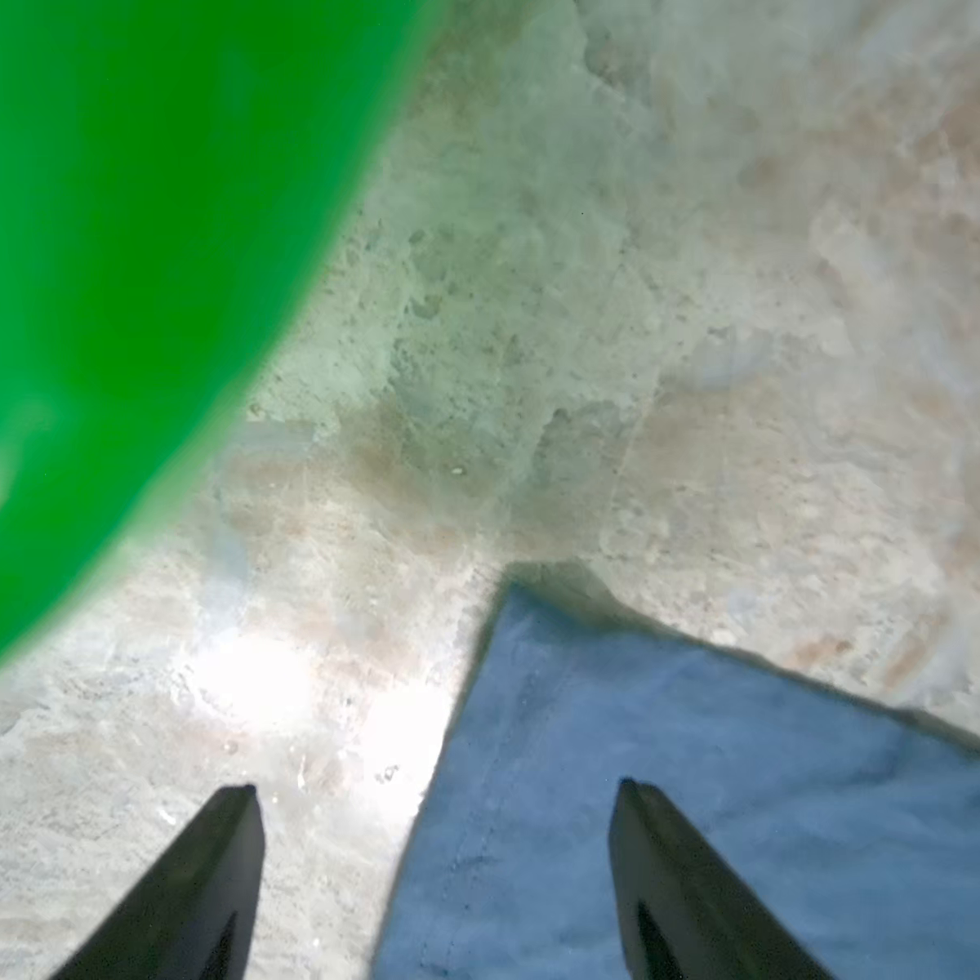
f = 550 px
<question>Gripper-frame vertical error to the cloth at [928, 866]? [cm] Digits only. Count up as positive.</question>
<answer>-5.3</answer>
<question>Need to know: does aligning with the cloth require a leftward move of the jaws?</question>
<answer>no</answer>
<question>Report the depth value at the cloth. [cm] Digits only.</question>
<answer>13.9</answer>
